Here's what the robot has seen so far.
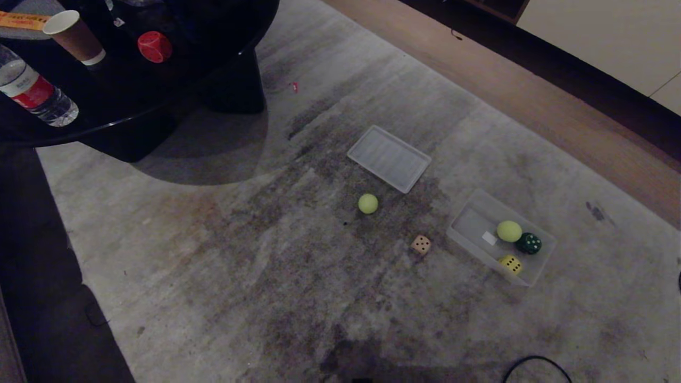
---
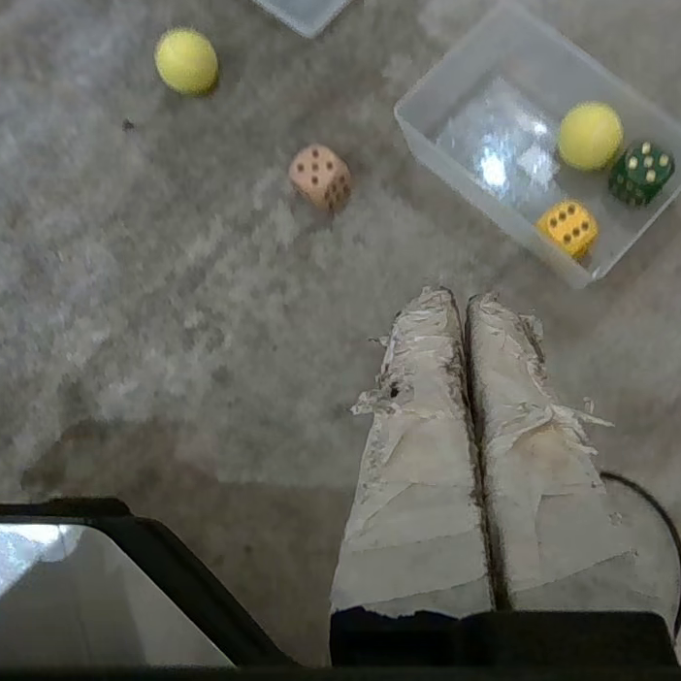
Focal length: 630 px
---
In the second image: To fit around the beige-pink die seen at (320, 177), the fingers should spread 2.6 inches.
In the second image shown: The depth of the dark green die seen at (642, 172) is 24.5 inches.
